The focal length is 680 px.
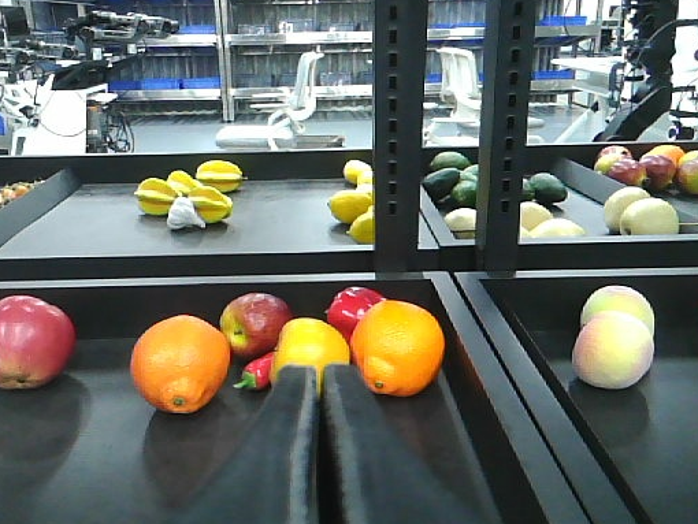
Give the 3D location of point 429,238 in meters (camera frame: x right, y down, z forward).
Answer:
(0.111, -0.032, 0.939)

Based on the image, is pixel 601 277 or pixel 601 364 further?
pixel 601 277

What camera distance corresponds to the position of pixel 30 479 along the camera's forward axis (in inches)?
22.16

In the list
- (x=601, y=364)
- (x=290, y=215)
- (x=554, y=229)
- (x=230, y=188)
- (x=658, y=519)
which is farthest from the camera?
(x=230, y=188)

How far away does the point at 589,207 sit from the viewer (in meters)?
1.297

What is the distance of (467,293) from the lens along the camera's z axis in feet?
2.481

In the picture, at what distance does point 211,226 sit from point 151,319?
0.430m

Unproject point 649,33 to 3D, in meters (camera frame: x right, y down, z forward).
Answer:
(0.989, -0.756, 2.288)

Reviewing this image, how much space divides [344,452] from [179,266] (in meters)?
0.831

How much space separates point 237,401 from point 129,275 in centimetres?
30.8

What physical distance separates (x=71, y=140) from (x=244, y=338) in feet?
9.107

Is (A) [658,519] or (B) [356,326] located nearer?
(A) [658,519]

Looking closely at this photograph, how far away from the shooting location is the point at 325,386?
4.33 inches

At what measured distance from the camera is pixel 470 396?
61.3 centimetres

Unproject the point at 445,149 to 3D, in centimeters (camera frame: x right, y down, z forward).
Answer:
(21.2, -24.6, 148.8)

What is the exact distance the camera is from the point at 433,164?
148.3 centimetres

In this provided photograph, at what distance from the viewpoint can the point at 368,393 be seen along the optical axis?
11.0 cm

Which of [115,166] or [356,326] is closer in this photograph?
[356,326]

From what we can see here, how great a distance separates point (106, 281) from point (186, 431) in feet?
0.854

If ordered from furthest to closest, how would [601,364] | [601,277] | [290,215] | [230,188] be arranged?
[230,188], [290,215], [601,277], [601,364]

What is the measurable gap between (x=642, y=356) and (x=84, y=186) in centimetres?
124.9

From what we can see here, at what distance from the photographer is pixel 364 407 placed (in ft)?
0.335

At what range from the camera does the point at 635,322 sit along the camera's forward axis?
0.669 metres
